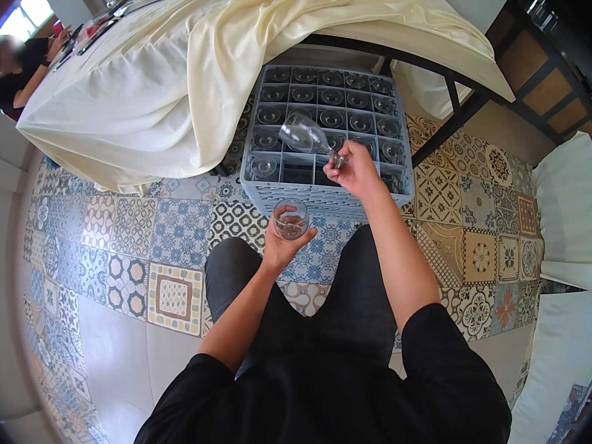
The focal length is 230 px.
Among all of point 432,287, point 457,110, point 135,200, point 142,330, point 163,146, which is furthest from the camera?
point 135,200

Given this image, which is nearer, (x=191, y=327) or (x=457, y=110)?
(x=457, y=110)

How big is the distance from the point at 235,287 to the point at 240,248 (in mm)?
97

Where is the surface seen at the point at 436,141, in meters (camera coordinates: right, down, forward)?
(0.454, -0.263, 0.601)

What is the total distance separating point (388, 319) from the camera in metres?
0.464

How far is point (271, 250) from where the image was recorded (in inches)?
19.89

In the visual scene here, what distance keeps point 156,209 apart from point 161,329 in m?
0.570

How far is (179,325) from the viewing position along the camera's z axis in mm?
838

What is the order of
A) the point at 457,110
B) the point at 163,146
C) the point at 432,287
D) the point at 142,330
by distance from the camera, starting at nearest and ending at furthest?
the point at 432,287, the point at 457,110, the point at 163,146, the point at 142,330

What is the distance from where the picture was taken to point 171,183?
974 millimetres

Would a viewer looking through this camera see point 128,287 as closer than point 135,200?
Yes

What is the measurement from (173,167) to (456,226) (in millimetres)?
1321

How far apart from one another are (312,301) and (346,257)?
1.103 feet

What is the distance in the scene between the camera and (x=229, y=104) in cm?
39.2

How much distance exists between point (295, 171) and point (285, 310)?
45.5 centimetres

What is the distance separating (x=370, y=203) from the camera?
43.1 centimetres

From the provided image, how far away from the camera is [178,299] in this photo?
86.2 centimetres

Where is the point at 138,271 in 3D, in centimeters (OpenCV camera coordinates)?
(-74.9, 23.3, 87.5)

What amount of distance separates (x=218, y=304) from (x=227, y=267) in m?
0.094

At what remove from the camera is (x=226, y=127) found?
1.534ft

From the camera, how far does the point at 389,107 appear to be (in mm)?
676

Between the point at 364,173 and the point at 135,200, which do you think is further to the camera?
the point at 135,200

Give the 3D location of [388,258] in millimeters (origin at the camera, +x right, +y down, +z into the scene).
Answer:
(175, 69, 403)
